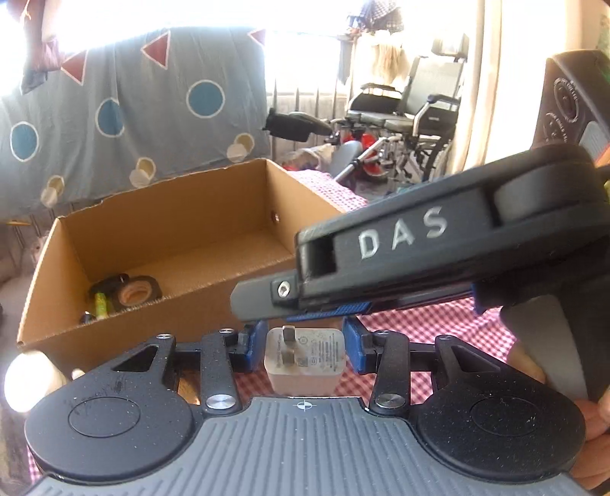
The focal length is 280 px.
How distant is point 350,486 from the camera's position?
38mm

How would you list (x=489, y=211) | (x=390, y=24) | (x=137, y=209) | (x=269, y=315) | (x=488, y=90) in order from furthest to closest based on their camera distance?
(x=390, y=24) → (x=488, y=90) → (x=137, y=209) → (x=269, y=315) → (x=489, y=211)

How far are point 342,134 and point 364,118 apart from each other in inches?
8.15

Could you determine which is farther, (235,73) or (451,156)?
(235,73)

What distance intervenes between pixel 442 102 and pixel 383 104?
0.419m

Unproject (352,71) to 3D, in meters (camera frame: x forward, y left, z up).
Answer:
(1.584, -0.303, 1.162)

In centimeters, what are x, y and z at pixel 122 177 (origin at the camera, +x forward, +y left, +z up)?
(123.9, 95.8, 38.4)

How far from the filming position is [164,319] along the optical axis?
0.557ft

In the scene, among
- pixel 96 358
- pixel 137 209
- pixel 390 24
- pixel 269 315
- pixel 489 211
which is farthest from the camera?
pixel 390 24

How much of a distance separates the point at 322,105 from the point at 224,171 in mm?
1557

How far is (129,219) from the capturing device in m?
0.306

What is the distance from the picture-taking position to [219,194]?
35.7 cm

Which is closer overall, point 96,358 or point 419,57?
point 96,358

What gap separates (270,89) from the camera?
144.2cm

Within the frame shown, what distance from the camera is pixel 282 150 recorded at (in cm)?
170.4

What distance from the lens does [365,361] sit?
0.097 meters

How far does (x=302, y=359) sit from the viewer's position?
5.35 inches

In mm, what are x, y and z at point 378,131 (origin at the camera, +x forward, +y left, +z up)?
(1354, -373, 612)

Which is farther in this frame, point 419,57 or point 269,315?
point 419,57

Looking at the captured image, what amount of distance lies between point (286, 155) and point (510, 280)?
1724 millimetres

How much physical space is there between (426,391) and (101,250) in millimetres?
399

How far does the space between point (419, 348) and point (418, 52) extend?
6.413 ft

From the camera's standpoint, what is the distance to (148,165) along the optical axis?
50.70 inches
